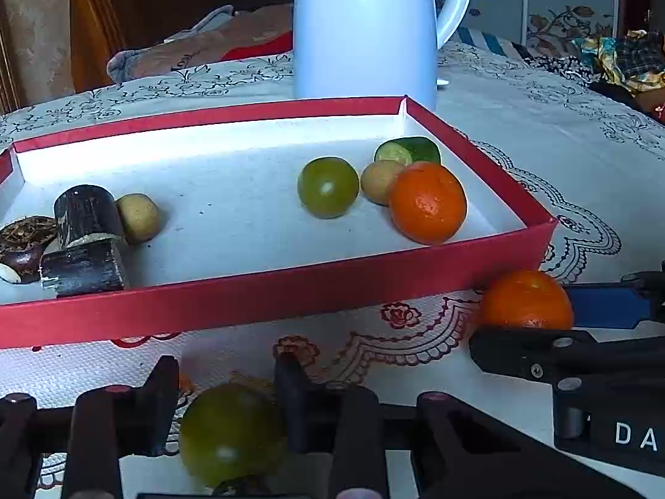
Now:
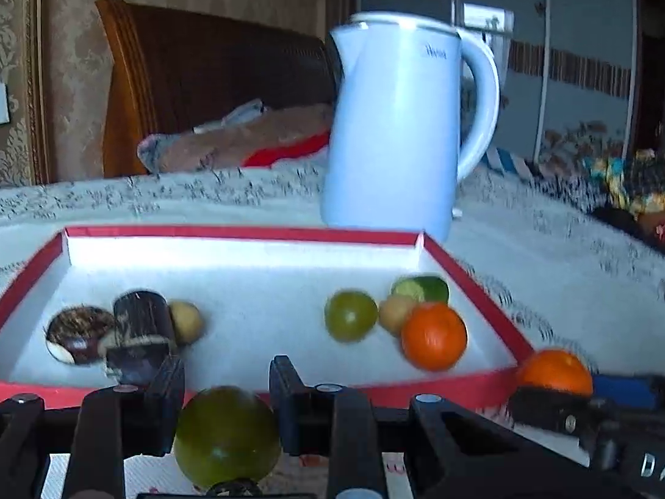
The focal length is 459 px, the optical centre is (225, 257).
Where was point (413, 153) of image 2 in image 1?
[385, 17]
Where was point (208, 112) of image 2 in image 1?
[178, 23]
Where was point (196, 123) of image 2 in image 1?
[166, 35]
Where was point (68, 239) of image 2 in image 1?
[17, 155]
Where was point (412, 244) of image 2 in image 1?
[395, 109]
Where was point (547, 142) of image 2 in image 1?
[534, 27]
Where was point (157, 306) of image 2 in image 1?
[100, 201]
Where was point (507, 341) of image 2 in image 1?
[513, 205]
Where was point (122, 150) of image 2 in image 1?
[92, 72]
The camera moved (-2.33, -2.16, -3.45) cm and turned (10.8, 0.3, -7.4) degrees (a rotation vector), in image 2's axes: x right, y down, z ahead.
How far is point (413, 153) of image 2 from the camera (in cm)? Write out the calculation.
Same point in image 1: (385, 17)
Lens distortion: too large to triangulate
Depth ≈ 41.7 cm
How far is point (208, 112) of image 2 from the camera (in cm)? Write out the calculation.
Same point in image 1: (178, 23)
Lens distortion: too large to triangulate
Depth ≈ 144.9 cm
